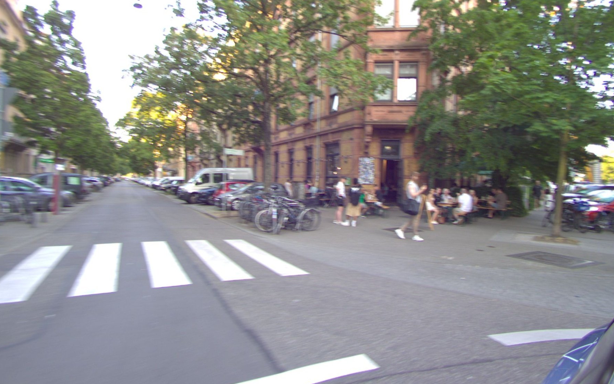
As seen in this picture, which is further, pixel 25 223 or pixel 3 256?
pixel 25 223

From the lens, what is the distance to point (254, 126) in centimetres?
1848

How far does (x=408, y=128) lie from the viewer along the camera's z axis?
59.8ft

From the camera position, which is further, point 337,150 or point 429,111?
point 337,150

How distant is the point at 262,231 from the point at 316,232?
1.67m

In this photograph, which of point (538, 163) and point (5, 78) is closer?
point (5, 78)

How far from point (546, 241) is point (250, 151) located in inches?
1073

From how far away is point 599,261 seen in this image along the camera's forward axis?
7098mm

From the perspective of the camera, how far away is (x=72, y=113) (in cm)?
2359

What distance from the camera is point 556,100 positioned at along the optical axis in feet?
32.0

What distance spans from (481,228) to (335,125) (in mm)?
10762

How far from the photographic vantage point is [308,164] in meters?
23.7

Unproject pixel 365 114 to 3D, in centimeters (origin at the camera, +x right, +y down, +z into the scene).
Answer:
(314, -402, 1843)

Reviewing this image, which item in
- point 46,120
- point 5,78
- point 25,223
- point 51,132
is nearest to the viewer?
point 5,78

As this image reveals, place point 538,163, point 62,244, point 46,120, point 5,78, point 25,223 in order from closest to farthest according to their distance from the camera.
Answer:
point 62,244 → point 5,78 → point 25,223 → point 538,163 → point 46,120

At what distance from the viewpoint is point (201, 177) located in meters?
23.3

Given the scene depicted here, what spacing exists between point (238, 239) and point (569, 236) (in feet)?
29.6

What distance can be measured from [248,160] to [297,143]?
10777 millimetres

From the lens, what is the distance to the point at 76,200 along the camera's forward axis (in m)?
20.5

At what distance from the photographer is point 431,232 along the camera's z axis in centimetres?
1050

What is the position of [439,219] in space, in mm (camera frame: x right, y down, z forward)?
(4982, 1006, 13100)

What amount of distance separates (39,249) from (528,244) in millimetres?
11201

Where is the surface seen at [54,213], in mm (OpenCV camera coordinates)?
(-10548, 845, 14069)
